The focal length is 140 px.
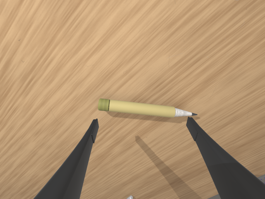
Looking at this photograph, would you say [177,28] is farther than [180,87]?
No

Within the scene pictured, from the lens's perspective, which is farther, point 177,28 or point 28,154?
point 28,154

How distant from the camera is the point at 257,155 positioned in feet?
0.765

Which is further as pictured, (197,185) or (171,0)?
(197,185)

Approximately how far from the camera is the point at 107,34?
0.124m

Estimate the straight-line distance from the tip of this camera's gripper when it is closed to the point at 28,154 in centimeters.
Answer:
18.3

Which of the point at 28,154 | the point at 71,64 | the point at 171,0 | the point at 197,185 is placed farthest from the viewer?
the point at 197,185

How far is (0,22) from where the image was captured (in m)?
0.114

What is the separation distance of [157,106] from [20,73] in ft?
0.478

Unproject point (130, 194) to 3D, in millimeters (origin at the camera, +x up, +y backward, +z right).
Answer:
(-189, -274, -4)

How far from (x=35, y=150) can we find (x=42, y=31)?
0.527 ft

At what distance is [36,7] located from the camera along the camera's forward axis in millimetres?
111

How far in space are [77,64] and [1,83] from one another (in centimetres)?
8.3

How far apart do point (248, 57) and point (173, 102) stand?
8.8 centimetres

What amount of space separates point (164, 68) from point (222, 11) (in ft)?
0.220

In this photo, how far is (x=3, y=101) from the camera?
0.499 feet

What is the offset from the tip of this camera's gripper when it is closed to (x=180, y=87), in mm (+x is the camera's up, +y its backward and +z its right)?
(35, -26, 45)

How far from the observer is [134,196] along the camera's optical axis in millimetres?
280

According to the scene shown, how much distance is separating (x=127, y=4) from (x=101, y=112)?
0.114 m

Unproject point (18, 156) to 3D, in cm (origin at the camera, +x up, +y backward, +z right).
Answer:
(-8.3, -19.9, -16.5)

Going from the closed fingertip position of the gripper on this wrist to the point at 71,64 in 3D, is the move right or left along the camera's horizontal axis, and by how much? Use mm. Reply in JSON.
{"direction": "left", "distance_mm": 70}

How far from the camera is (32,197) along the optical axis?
25.7cm

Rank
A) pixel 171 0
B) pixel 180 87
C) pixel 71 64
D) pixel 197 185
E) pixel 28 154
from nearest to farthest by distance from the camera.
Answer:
1. pixel 171 0
2. pixel 71 64
3. pixel 180 87
4. pixel 28 154
5. pixel 197 185

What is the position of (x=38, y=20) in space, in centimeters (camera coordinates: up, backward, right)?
(6.6, -11.5, -7.9)

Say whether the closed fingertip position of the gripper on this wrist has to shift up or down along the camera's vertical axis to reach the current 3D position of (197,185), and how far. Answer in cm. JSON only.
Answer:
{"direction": "down", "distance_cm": 14.9}

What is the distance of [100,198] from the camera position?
275mm

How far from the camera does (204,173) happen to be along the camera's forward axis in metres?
0.252
